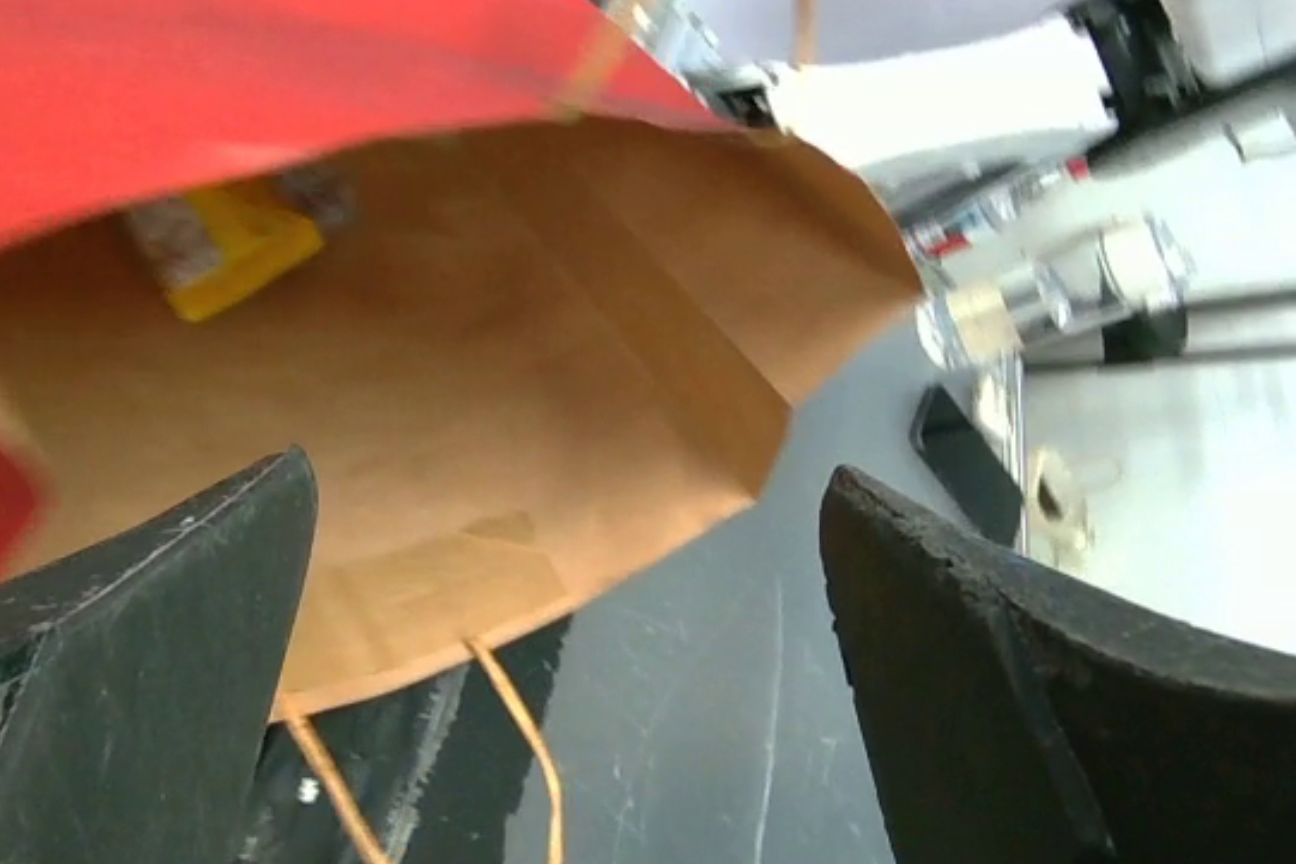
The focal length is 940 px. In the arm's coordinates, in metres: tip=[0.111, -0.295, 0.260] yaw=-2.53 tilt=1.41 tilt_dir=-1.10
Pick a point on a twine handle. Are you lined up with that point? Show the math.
Twine handle: pixel (310, 745)
Spot straight below the gripper: (80, 672)
Offset right in the image ~ 0.081 m
Offset up in the image ~ -0.017 m
Image right, in the arm's axes = (cos(yaw), sin(yaw)) = (cos(-2.53), sin(-2.53)) = (-0.819, -0.574)
Image up, in the arm's axes = (-sin(yaw), cos(yaw)) = (0.574, -0.819)
Move = offset right * image right + offset up * image up = 0.081 * (-0.819, -0.574) + (-0.017) * (0.574, -0.819) = (-0.076, -0.033) m
Target = tip + move = (0.111, -0.295) + (-0.076, -0.033) = (0.035, -0.328) m
Distance to move = sqrt((-0.076)**2 + (-0.033)**2) = 0.083 m
Lined up (within 0.02 m)? 0.083 >= 0.02, so no
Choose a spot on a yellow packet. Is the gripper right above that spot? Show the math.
Yellow packet: pixel (214, 242)
Spot straight below the gripper: (80, 672)
Offset right in the image ~ 0.002 m
Offset up in the image ~ 0.156 m
Image right, in the arm's axes = (cos(yaw), sin(yaw)) = (cos(-2.53), sin(-2.53)) = (-0.819, -0.574)
Image up, in the arm's axes = (-sin(yaw), cos(yaw)) = (0.574, -0.819)
Move = offset right * image right + offset up * image up = 0.002 * (-0.819, -0.574) + 0.156 * (0.574, -0.819) = (0.088, -0.129) m
Target = tip + move = (0.111, -0.295) + (0.088, -0.129) = (0.199, -0.424) m
Distance to move = sqrt(0.088**2 + (-0.129)**2) = 0.156 m
Lined up (within 0.02 m)? 0.156 >= 0.02, so no
